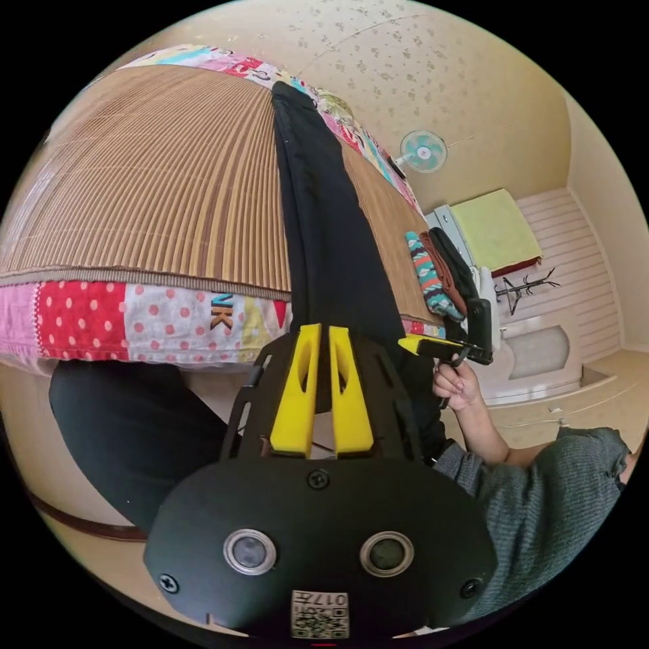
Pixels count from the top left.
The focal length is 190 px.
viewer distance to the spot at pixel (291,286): 22.2 cm
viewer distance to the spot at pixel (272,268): 21.2 cm
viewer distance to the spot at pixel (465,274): 54.6 cm
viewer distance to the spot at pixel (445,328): 76.8 cm
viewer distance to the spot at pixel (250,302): 19.1 cm
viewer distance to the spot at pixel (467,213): 151.3 cm
